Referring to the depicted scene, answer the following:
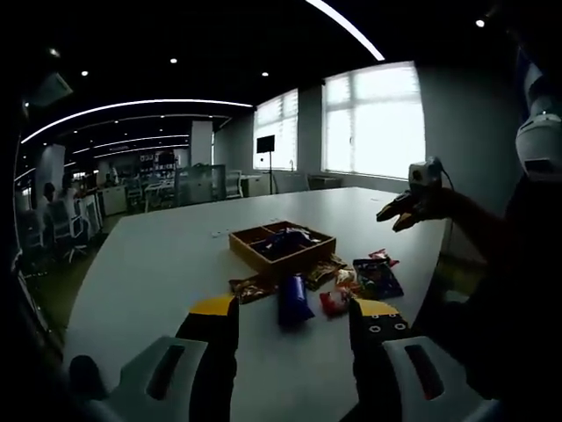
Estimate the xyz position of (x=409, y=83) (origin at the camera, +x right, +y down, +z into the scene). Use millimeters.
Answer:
(1640, -1808, 1668)

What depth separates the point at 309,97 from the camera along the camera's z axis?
117.67 inches

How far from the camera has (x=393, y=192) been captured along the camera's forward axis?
2.218 m

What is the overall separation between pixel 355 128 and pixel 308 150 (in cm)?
98.8

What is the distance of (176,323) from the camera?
0.678 ft

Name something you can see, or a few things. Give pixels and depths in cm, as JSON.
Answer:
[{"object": "blue packet", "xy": [293, 301], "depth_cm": 23.7}]

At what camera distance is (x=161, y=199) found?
3088 millimetres

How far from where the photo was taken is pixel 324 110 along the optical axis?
2.851 metres

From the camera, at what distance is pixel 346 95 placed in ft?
8.191

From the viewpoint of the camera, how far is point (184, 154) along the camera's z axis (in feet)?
16.479

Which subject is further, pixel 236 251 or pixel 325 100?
pixel 325 100

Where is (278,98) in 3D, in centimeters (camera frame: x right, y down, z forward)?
(-28.8, -265.3, 363.7)

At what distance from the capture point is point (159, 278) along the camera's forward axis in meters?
0.309

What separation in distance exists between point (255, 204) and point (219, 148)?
18.353 feet

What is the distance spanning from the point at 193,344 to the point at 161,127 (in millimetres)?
6769

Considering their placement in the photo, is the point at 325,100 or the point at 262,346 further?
the point at 325,100

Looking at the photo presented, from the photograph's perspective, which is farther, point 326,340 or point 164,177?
point 164,177

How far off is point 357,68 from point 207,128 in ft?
14.635
